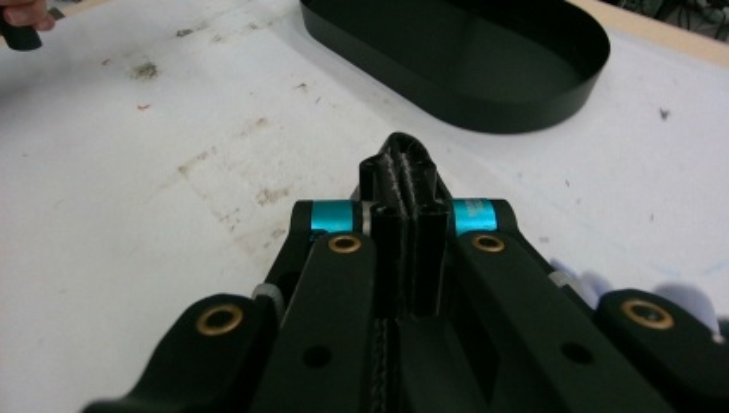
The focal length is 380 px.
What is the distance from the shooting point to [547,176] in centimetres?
24.3

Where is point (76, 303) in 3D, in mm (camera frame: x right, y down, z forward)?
(-166, 57, 215)

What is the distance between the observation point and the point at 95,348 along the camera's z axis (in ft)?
0.65

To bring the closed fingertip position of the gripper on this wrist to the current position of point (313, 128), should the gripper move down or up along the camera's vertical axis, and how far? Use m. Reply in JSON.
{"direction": "up", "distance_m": 0.066}

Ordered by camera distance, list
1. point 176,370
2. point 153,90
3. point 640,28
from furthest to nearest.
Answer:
point 640,28, point 153,90, point 176,370

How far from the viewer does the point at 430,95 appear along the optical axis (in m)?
0.27

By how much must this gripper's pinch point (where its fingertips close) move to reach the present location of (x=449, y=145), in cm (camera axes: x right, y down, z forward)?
(5.2, -5.0, 15.3)

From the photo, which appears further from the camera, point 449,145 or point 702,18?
point 702,18

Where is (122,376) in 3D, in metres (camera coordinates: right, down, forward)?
(-0.123, 0.087, 0.189)

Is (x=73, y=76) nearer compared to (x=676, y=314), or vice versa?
(x=676, y=314)

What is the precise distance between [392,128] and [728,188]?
0.21 meters

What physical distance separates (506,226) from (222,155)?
0.23 metres

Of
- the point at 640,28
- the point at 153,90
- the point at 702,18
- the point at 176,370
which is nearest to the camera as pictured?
the point at 176,370

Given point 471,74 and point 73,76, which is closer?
point 471,74

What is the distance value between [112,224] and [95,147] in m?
0.09

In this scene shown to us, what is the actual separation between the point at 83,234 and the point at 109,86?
167mm

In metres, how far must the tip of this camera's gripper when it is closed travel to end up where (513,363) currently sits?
0.06

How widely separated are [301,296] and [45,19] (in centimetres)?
41.4

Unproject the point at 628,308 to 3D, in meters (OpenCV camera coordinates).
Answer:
(0.044, 0.017, 0.062)

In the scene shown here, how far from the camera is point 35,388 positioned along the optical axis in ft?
0.62

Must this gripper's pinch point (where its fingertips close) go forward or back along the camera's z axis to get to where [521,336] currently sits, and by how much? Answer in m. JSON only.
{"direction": "back", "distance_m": 0.058}

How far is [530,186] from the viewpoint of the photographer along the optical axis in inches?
9.42

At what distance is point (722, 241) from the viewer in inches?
8.19

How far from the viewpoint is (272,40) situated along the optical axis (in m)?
0.36

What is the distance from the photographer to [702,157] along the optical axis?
0.797 feet

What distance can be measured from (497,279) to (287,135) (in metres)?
0.24

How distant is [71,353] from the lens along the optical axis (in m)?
0.20
